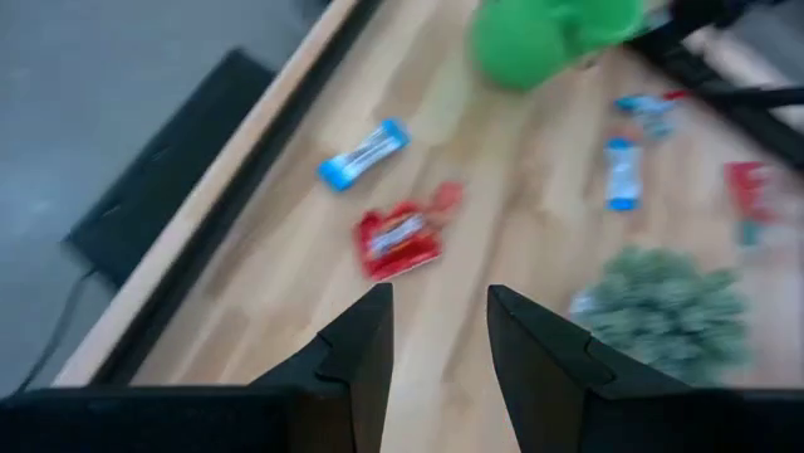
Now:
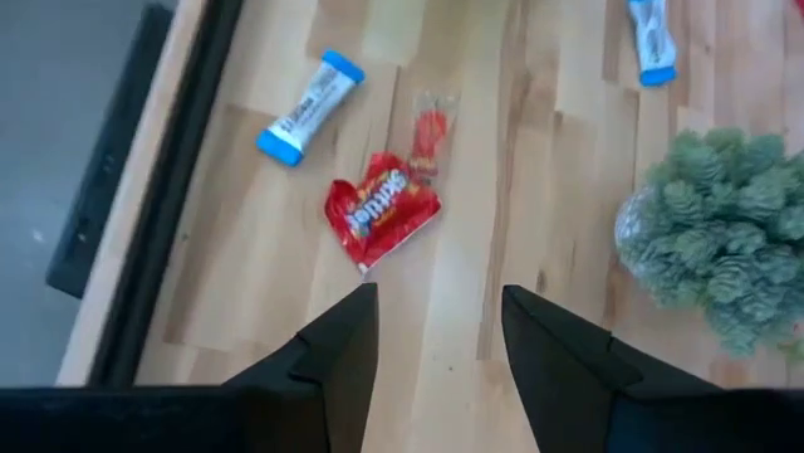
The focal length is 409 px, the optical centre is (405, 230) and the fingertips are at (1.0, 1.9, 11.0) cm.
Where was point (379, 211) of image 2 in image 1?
[394, 242]
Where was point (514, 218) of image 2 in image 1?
[493, 278]
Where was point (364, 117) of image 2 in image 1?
[399, 173]
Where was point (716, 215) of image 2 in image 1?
[643, 304]
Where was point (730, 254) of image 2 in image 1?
[646, 333]
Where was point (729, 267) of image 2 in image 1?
[644, 342]
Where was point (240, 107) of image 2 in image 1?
[313, 140]
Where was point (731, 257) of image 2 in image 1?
[646, 335]
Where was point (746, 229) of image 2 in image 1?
[660, 315]
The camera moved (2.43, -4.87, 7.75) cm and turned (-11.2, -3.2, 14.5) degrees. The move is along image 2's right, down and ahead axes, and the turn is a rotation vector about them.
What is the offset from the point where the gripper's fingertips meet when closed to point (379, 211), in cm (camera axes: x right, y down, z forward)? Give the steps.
In image 1: (394, 242)
Lens distortion: small
Without the rotation = (394, 242) rotated by (11.2, 3.2, -14.5) degrees = (410, 162)
Parallax in y = 162 - 211 = -49 px
Pixels from centre = 162 - 230 = -68 px
Depth = (focal length * move down - pixels from centre * move ahead) / parallax = (409 * (-4.87) - (-68) * 7.75) / (-49) = (-1991.83 - (-527)) / (-49) = -1464.83 / (-49) = 29.9 cm
Right of the camera = (x - centre x) * depth / focal length = (379 - 405) * 29.9 / 409 = -1.9 cm
Down from the camera = (y - centre y) * depth / focal length = (211 - 230) * 29.9 / 409 = -1.4 cm
Offset = (right, down, depth) - fingertips = (-1.9, -1.4, 29.9) - (1.0, 1.9, 11.0) = (-2.9, -3.3, 18.9) cm
Between the fingers? no
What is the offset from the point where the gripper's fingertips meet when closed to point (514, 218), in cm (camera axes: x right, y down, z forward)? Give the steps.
In image 1: (493, 278)
Lens distortion: small
Without the rotation = (493, 278) rotated by (11.2, 3.2, -14.5) degrees = (516, 172)
Parallax in y = 172 - 218 = -46 px
Pixels from centre = 172 - 230 = -58 px
Depth = (focal length * move down - pixels from centre * move ahead) / parallax = (409 * (-4.87) - (-58) * 7.75) / (-46) = (-1991.83 - (-449.5)) / (-46) = -1542.33 / (-46) = 33.5 cm
Right of the camera = (x - centre x) * depth / focal length = (514 - 405) * 33.5 / 409 = 8.9 cm
Down from the camera = (y - centre y) * depth / focal length = (218 - 230) * 33.5 / 409 = -1.0 cm
Offset = (right, down, depth) - fingertips = (8.9, -1.0, 33.5) - (1.0, 1.9, 11.0) = (7.9, -2.9, 22.5) cm
Between the fingers? no
